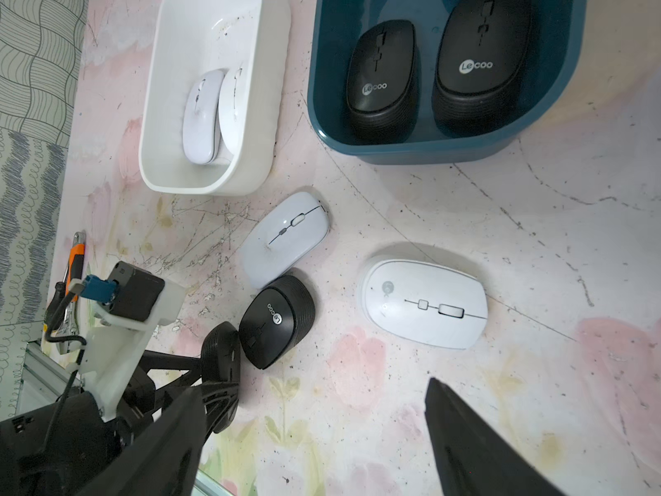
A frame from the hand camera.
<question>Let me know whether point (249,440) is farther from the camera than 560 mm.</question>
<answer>No</answer>
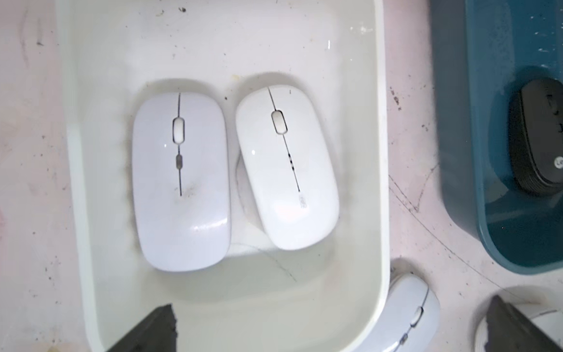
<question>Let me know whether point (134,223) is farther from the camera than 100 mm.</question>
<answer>Yes</answer>
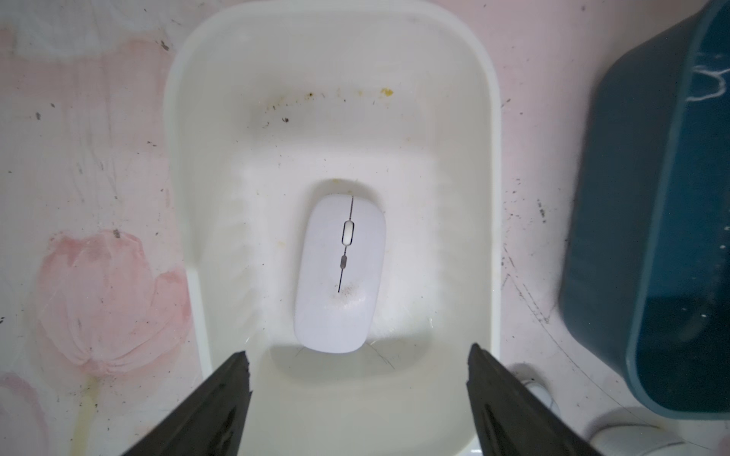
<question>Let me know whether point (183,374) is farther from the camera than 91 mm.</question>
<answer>Yes</answer>
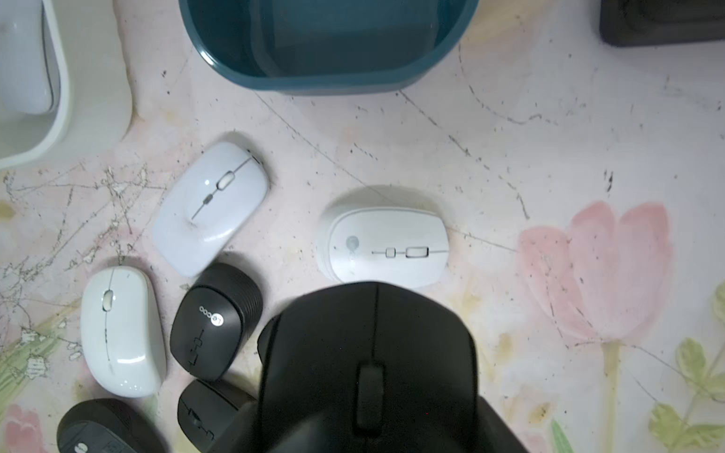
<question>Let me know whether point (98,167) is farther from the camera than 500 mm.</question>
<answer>No</answer>
